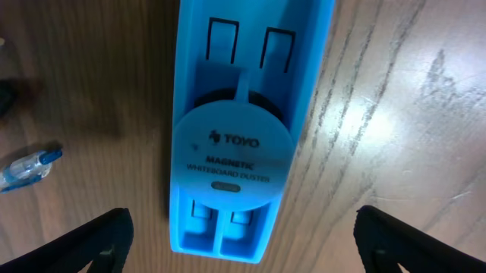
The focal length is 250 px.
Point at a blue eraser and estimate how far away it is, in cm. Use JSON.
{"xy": [252, 41], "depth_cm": 9.8}
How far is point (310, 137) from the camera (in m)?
0.125
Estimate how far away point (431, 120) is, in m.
0.118
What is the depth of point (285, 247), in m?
0.161
